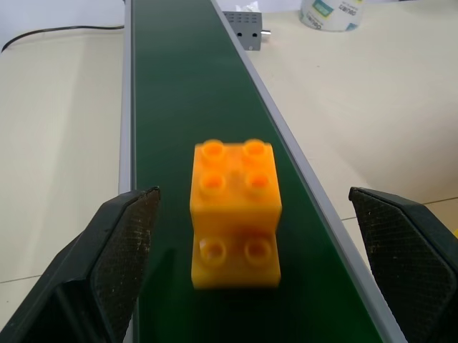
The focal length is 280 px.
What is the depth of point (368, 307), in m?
0.095
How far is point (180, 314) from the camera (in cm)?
9.2
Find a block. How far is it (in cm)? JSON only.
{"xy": [236, 201], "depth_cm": 8.8}
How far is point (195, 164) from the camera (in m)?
0.096
